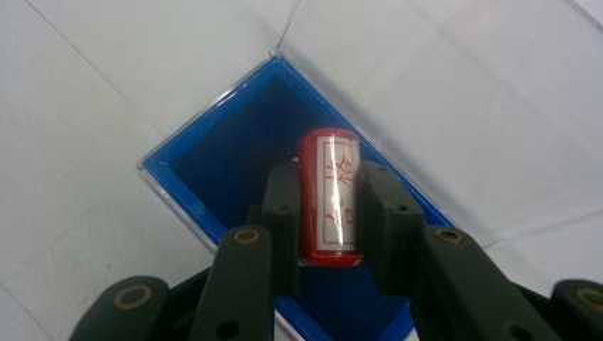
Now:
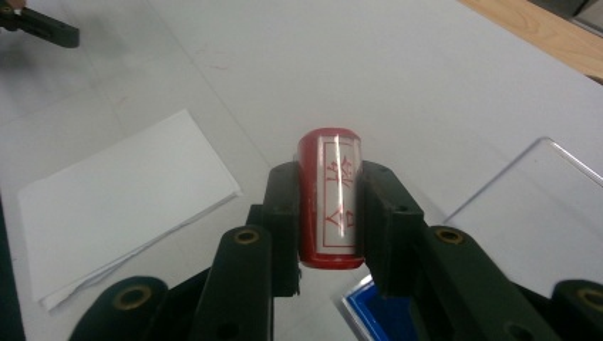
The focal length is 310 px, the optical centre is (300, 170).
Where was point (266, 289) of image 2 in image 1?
on the gripper
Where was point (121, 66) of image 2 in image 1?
out of view
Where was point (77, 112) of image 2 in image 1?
out of view
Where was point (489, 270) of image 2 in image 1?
on the gripper
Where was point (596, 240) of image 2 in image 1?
[458, 56]
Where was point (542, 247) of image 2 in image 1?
[403, 71]
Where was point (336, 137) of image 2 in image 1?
moved
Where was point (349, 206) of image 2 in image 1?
moved
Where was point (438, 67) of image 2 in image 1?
out of view
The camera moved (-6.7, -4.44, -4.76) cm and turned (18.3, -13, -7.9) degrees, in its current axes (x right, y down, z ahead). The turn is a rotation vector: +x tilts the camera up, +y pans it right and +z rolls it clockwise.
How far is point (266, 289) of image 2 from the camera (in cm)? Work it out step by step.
Same point in image 1: it moves with the camera, so can't triangulate
Depth ≈ 5.5 cm
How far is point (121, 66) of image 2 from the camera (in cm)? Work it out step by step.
Same point in image 1: out of view, so can't triangulate
Depth ≈ 33.0 cm
